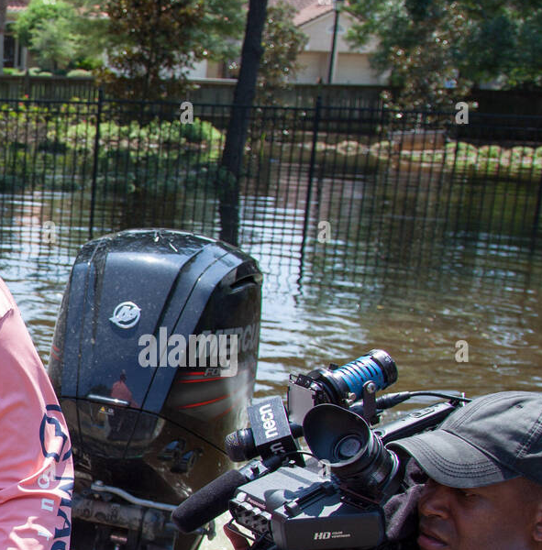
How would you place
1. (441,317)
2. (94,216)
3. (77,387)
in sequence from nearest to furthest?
(77,387) → (441,317) → (94,216)

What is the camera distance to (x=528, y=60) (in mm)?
39339

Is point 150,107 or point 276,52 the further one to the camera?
point 276,52

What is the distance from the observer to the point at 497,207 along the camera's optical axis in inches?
871

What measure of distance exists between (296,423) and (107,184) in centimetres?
1583

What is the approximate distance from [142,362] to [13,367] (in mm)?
2063

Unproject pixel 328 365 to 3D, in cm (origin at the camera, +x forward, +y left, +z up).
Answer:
(242, -12, -19)

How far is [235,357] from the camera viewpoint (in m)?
4.37

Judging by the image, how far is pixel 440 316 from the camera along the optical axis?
11.3 metres

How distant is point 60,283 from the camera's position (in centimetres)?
1117

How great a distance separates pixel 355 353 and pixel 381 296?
8.57 feet

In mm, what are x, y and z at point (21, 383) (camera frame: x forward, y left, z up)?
(1905, 429, -186)

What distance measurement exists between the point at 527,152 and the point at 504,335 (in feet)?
75.6

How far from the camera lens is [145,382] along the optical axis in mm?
3912

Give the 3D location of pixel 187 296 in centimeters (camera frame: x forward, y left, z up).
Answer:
(418, 31, -8)

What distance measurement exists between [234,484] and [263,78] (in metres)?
34.4

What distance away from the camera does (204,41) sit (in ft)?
123

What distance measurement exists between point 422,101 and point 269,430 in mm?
34797

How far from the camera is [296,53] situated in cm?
3747

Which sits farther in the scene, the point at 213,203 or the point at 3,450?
the point at 213,203

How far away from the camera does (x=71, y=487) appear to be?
6.34ft

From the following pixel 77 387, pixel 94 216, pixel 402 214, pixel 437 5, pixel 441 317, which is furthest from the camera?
pixel 437 5

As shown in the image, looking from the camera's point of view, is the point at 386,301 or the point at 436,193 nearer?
the point at 386,301
